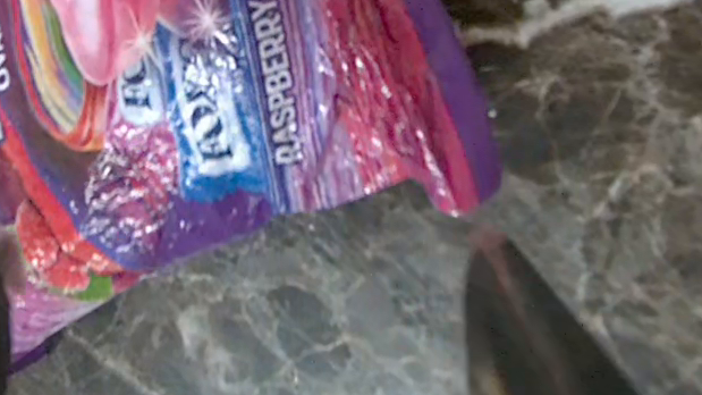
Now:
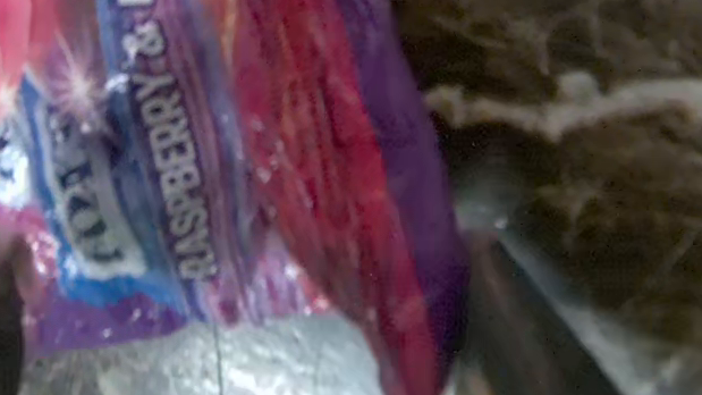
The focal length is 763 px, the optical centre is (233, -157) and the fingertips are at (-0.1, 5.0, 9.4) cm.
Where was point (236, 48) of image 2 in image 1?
out of view
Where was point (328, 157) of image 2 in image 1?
[386, 45]
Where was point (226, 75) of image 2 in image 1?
out of view
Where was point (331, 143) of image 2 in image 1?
[387, 37]
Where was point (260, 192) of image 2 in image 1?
[336, 84]
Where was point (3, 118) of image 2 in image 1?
[141, 58]
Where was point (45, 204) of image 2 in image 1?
[174, 118]
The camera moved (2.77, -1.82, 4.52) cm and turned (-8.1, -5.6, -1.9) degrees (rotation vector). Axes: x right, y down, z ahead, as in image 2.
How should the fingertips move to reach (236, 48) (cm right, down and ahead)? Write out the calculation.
Same point in image 1: out of view, so can't triangulate
Depth by eye ≈ 8.8 cm
Right of the camera ≈ 0.0 cm
Down from the camera ≈ 2.2 cm
Offset = (right, down, depth) − fingertips = (0.0, 2.2, 8.8) − (-0.1, 5.0, 9.4) = (0.1, -2.8, -0.6) cm
Would the fingertips close on that exact spot? no
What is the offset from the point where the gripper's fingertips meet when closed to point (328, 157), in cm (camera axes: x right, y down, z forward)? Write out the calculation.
Same point in image 1: (386, 45)
Lens distortion: small
With the camera's turn undone = (386, 45) rotated by (8.1, 5.6, 1.9) degrees = (455, -57)
Disparity in y = -57 − 157 = -214 px
Pixels from centre = -57 − (-157) = 100 px
Depth = (focal length × move down − pixels from centre × move ahead) / disparity = (763 × (-1.82) − 100 × 4.52) / (-214) = (-1388.66 − 452) / (-214) = -1840.66 / (-214) = 8.6 cm
Right of the camera ≈ 1.1 cm
Down from the camera ≈ 3.3 cm
Offset = (right, down, depth) − fingertips = (1.1, 3.3, 8.6) − (-0.1, 5.0, 9.4) = (1.2, -1.7, -0.8) cm
Would the fingertips close on that exact spot? no
